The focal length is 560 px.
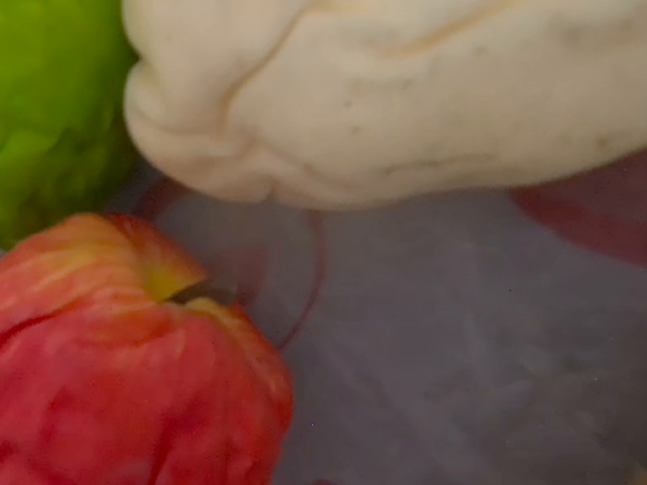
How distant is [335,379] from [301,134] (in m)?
0.061

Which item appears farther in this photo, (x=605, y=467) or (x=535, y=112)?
(x=605, y=467)

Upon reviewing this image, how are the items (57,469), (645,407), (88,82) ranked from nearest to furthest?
1. (57,469)
2. (88,82)
3. (645,407)

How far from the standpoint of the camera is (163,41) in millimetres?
74

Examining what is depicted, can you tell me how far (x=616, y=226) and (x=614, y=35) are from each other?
0.156 ft

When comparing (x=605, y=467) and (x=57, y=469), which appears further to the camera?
(x=605, y=467)

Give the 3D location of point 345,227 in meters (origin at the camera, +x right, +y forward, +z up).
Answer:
(0.003, 0.125, 0.003)

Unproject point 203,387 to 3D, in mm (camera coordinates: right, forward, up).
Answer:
(-17, 79, -20)

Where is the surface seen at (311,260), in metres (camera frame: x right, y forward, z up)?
(-0.004, 0.126, -0.004)

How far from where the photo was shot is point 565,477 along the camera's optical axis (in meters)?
0.115

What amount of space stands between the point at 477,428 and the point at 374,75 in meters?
0.071

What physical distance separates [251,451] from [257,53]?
5.4cm

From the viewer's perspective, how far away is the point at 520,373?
11.7 centimetres

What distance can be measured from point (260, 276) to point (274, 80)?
0.061 meters

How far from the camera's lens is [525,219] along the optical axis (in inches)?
4.70

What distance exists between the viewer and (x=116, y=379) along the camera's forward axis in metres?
0.070

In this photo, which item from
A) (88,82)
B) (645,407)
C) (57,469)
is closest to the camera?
(57,469)

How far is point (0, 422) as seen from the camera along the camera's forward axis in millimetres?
67

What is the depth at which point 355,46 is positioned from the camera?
0.071 m

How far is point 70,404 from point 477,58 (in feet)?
0.206

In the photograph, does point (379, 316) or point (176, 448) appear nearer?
point (176, 448)

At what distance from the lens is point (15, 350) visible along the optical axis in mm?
68

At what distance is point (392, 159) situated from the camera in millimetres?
80
